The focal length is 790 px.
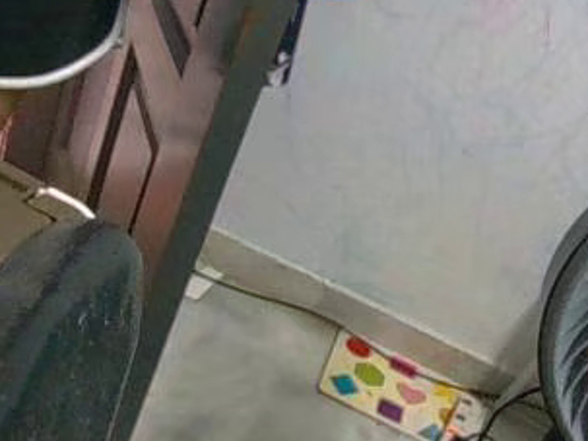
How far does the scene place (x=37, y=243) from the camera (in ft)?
0.294

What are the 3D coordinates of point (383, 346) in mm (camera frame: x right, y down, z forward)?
(167, 238, 1475)

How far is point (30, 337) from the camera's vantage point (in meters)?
0.071

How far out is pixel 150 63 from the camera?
89.0 centimetres

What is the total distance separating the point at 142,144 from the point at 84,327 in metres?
0.807

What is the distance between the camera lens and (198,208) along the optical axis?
722 millimetres

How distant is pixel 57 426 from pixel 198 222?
658mm

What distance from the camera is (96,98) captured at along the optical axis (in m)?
1.140

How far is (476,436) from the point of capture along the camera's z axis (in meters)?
1.357

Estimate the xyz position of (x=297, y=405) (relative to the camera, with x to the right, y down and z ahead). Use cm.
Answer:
(0.6, 30.0, 128.4)

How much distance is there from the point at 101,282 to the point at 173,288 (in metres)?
0.684

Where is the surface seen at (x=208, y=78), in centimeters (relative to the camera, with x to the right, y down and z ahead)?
(-7.5, -12.4, 70.0)

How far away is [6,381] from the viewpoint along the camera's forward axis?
66mm

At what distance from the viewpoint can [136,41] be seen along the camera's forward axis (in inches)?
37.72

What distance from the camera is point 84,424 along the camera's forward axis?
8.3cm

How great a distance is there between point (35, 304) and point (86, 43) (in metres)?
0.724

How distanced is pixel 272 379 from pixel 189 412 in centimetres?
17.5

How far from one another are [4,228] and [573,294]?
35.6cm
